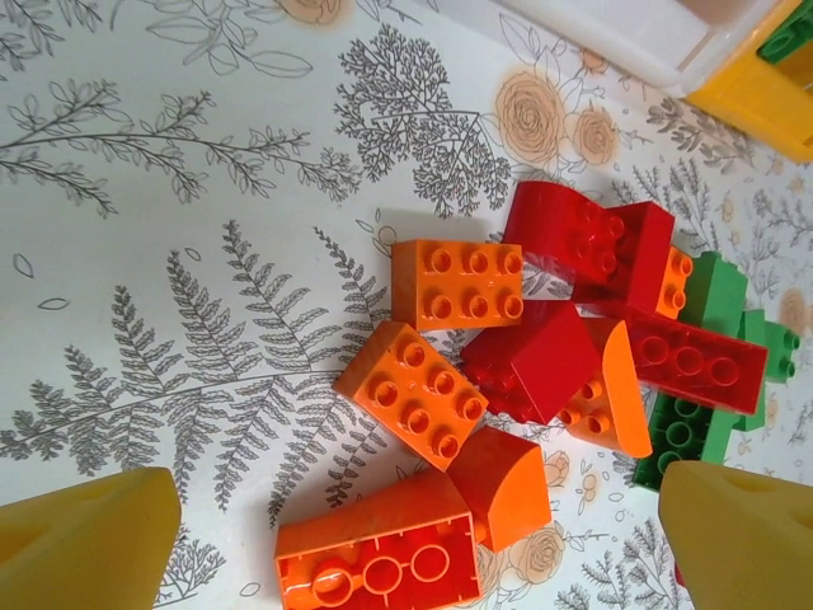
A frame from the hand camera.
1. If the gripper heads right from where it is now, is it moving away from the upside-down orange brick at (x=379, y=559)? Reply YES or NO.
YES
2. Express, in the camera's frame, the shift needed to bring the studded orange brick at (x=413, y=395) to the location of the upside-down orange brick at (x=379, y=559): left/right, up/down, forward/back. In centimetres, please.
left by 1.2 centimeters; down by 5.4 centimeters; back by 0.6 centimeters
